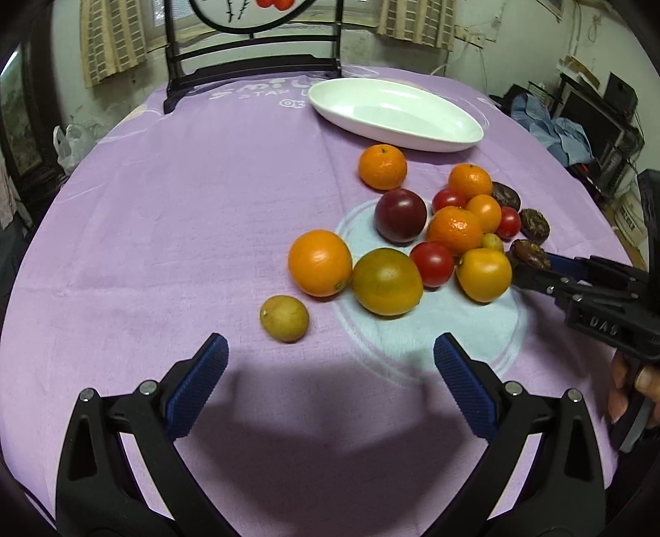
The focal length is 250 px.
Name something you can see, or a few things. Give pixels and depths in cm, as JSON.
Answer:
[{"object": "small yellow-green fruit", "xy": [285, 318], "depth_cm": 12.3}, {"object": "purple tablecloth", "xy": [165, 207], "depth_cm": 19.0}]

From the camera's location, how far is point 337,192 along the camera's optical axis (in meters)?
0.211

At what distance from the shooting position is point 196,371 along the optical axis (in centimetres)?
7.7

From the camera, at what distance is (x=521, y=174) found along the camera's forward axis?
272mm

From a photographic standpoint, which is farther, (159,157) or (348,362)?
(159,157)

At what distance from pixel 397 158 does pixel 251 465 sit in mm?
240

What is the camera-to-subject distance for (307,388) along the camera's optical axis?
122mm

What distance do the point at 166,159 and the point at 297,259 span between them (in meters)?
0.231

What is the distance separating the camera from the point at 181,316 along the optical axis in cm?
13.8

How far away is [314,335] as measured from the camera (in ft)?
0.458

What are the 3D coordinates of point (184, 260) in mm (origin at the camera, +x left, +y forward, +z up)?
(105, 162, 2)

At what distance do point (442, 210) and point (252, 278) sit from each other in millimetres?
138

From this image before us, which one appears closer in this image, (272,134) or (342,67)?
(272,134)

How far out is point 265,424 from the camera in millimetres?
109

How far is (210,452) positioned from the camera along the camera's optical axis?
0.095m

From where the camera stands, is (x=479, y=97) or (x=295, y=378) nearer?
(x=295, y=378)

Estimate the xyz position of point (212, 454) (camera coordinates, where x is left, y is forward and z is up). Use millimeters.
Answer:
(61, 94, -101)

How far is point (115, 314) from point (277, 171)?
0.609ft
